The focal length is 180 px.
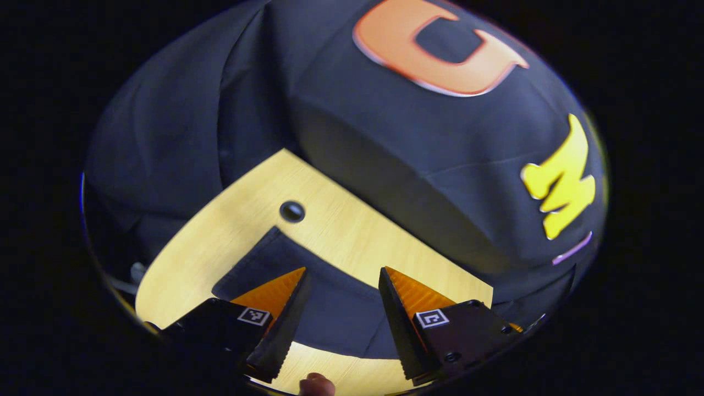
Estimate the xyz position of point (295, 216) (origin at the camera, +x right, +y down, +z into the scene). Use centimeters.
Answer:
(-11.0, 3.6, 33.8)

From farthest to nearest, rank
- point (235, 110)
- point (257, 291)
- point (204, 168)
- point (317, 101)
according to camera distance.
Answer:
point (204, 168)
point (235, 110)
point (317, 101)
point (257, 291)

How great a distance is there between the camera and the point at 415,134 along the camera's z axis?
26.6 cm

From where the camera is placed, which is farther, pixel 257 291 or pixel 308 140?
pixel 308 140

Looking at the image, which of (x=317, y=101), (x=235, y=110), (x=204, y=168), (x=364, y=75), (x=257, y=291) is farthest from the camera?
(x=204, y=168)

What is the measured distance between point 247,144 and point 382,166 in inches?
15.93

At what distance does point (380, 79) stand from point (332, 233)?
0.341 m

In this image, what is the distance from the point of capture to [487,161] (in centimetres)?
23.9

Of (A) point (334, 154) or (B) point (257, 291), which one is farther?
(A) point (334, 154)

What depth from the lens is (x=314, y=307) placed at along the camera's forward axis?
240mm

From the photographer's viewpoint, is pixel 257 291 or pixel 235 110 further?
pixel 235 110

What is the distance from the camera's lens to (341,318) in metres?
0.246

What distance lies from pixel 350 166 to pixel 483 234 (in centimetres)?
37.6

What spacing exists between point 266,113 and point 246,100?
0.078m

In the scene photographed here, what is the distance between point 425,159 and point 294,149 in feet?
1.007

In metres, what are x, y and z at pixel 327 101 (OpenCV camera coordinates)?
(-0.042, -0.205, 0.269)

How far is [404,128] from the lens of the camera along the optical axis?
10.47 inches

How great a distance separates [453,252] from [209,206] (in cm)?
63.1

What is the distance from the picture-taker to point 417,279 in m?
0.383

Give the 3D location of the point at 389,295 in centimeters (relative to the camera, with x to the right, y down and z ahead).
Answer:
(2.5, 6.9, 9.7)

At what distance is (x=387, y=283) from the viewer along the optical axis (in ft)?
0.356

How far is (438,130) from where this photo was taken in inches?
9.72

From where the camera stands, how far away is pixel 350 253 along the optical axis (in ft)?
1.140
